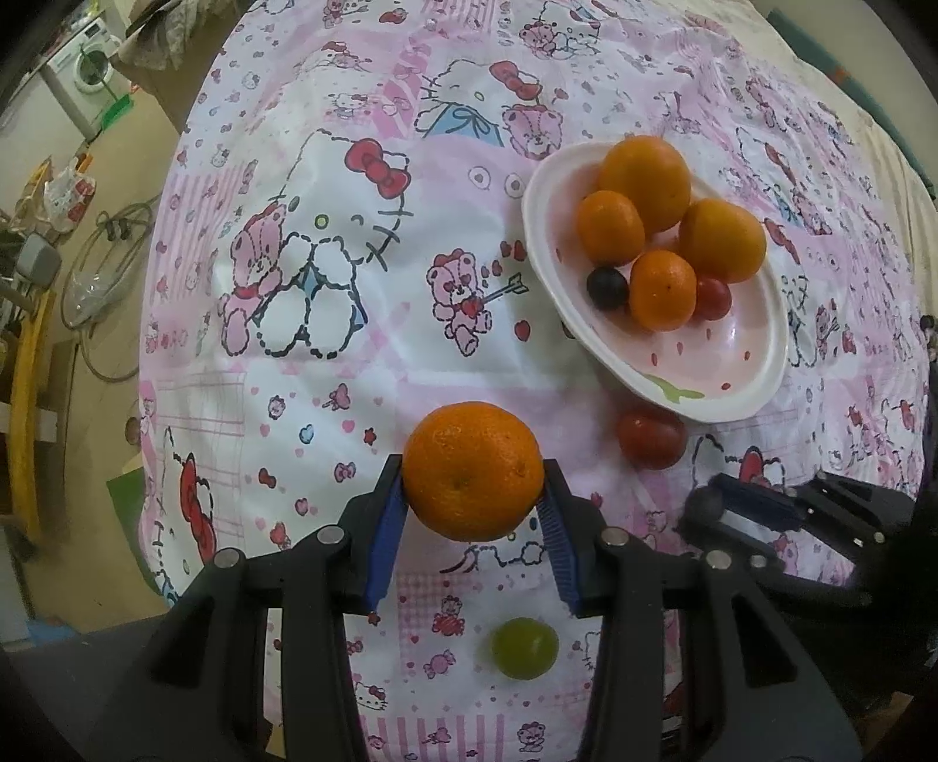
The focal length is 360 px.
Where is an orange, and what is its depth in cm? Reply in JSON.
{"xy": [474, 470], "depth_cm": 9.8}
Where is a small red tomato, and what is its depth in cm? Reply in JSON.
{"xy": [711, 298], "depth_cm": 17.6}
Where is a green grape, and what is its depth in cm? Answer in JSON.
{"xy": [524, 648], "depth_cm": 11.9}
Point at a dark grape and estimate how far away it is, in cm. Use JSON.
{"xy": [607, 288], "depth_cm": 17.7}
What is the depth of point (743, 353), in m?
0.185
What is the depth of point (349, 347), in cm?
15.3
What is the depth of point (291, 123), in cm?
17.3
